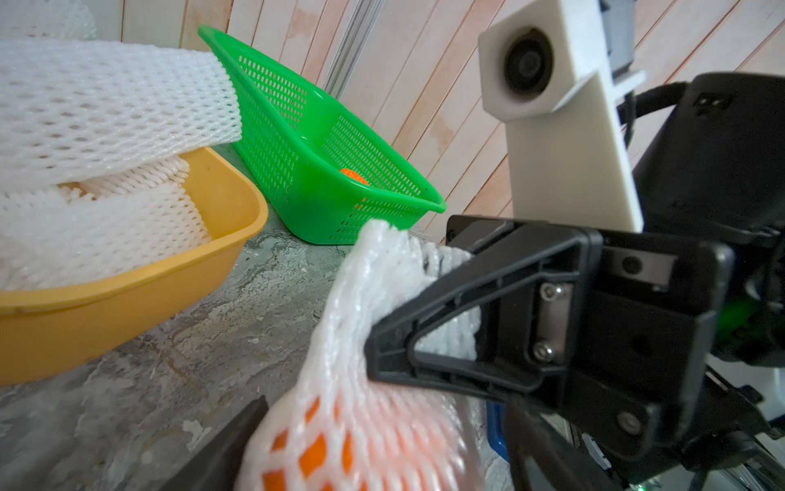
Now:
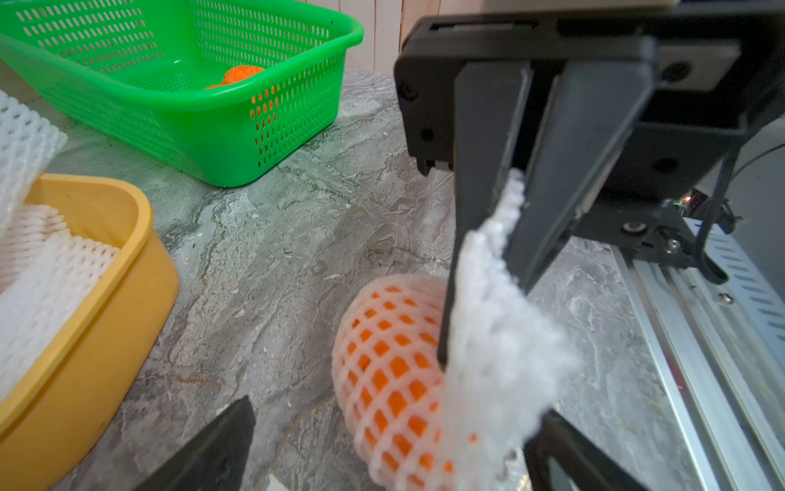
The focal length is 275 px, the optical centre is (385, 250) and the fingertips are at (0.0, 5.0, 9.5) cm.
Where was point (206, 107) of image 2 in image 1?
[335, 182]
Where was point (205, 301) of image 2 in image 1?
[231, 309]
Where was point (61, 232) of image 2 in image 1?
[177, 184]
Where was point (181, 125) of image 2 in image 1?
[308, 180]
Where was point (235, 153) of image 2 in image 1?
[321, 219]
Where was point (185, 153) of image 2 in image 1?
[289, 195]
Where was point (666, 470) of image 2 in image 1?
out of view
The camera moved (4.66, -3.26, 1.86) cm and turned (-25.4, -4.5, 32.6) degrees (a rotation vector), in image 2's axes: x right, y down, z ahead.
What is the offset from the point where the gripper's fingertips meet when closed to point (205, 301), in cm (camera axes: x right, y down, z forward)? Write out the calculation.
In image 1: (231, 309)
Lens distortion: small
Without the rotation = (231, 309) rotated by (25.4, 4.5, -32.6) degrees = (283, 254)
Shift in x = 283 − 205 = 78 px
Pixels from centre = 283 − 385 = -102 px
Depth = (focal length × move right − pixels from centre × move ahead) / shift = (275 × 4.66 − (-102) × 1.86) / 78 = (1281.5 − (-189.72)) / 78 = 1471.22 / 78 = 18.9 cm
Right of the camera ≈ -12.4 cm
Down from the camera ≈ 3.2 cm
Offset = (right, down, depth) − fingertips = (-12.4, 3.2, 18.9) − (0.0, 5.0, 9.5) = (-12.4, -1.8, 9.4) cm
Between the fingers? no
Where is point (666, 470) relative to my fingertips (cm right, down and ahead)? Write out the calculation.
In image 1: out of view, so can't triangulate
Depth by eye ≈ 15.0 cm
Right of the camera ≈ 15.4 cm
Down from the camera ≈ 11.2 cm
Offset = (right, down, depth) − fingertips = (15.4, 11.2, 15.0) − (0.0, 5.0, 9.5) = (15.4, 6.2, 5.5) cm
Between the fingers? no
